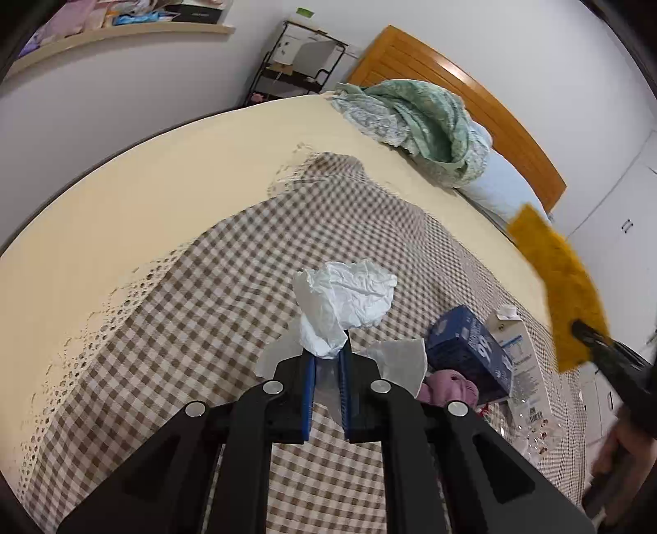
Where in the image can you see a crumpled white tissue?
(345,300)

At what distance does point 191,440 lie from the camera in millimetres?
50

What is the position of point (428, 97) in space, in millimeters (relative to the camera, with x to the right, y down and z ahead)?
(350, -602, 639)

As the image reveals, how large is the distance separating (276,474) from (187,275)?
0.589ft

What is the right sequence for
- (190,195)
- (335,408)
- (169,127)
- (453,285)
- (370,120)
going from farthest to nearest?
1. (169,127)
2. (370,120)
3. (453,285)
4. (190,195)
5. (335,408)

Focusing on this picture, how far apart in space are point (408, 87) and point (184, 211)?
2.761 feet

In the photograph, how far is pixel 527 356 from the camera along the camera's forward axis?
0.902 ft

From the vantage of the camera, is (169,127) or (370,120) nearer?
(370,120)

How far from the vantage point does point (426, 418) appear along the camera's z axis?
0.065m

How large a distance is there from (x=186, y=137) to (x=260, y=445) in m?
0.432

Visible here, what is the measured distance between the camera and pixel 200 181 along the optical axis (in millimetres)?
280

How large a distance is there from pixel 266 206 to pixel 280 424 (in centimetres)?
25.4

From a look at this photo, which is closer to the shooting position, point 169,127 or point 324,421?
point 324,421

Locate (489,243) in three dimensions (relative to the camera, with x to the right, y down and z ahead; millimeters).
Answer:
(591, -119, 765)

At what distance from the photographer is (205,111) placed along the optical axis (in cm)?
105.7

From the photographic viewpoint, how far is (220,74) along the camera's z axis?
0.915 m

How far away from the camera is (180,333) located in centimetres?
17.3

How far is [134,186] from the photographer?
0.226 m
